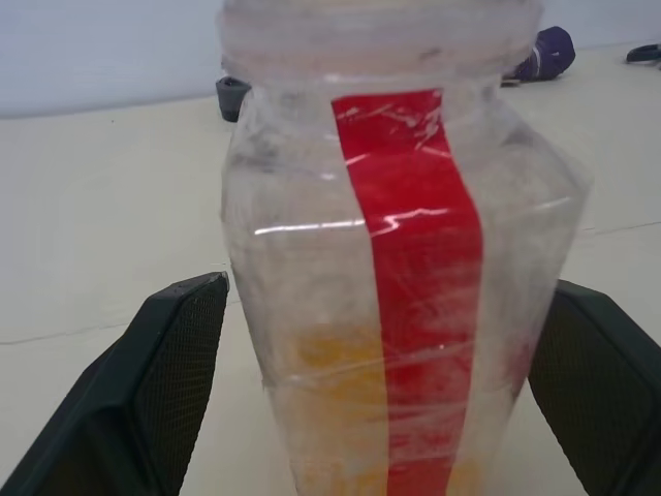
Please tell me the depth of point (578, 451) as seen from the camera. [centimeters] Number only.
7.3

Please tell me the depth of point (581, 465) as seen from the camera. [centimeters] Number only.
7.2

Please tell me the depth of point (556, 54) as seen from the camera. [centimeters] Number only.
44.3

Please tell me the depth of point (638, 365) as seen from the camera. [centimeters] Number only.
6.1

Please tell me the depth of point (604, 333) as seen from the camera. [centimeters] Number only.
6.8

Please tell me the depth of point (563, 324) as seen from the camera. [centimeters] Number only.
7.7

Using depth, how far is point (578, 451) from point (536, 61)? [centimeters] Number only.
47.0

